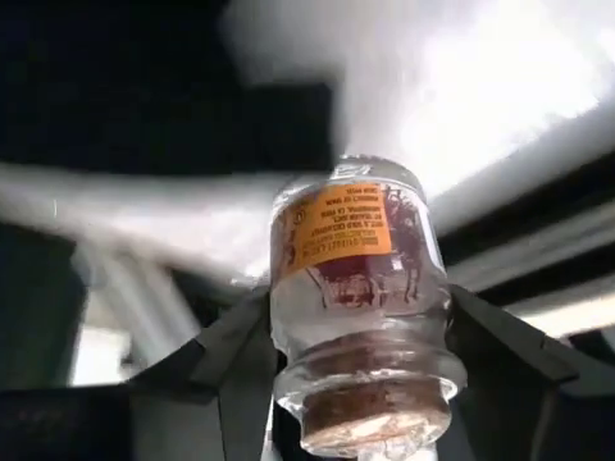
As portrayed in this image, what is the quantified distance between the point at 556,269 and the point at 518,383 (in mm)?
127

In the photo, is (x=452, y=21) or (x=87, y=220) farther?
(x=87, y=220)

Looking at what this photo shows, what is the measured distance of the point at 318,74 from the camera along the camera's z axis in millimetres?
97

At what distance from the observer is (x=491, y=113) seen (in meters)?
0.108

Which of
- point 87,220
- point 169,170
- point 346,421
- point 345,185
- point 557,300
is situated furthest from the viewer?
point 557,300

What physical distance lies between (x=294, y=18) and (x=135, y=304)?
0.431ft

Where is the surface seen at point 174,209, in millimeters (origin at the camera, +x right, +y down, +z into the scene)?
(-46, -7, 146)

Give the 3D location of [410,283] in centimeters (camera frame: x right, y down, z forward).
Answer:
(2.1, 1.1, 8.3)

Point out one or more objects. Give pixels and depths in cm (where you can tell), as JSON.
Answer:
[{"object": "clear jar", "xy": [352, 256]}, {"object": "brown stopper", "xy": [359, 410], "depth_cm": 7.2}]

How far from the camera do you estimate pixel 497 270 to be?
15.8 cm

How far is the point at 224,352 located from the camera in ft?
0.229

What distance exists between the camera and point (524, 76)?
98 mm

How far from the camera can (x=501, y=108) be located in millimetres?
107

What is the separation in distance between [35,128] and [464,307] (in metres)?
0.117

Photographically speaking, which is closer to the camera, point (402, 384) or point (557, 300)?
point (402, 384)

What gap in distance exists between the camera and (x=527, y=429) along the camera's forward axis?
0.064 meters

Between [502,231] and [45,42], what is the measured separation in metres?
0.144

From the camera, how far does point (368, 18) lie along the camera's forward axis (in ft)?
0.278
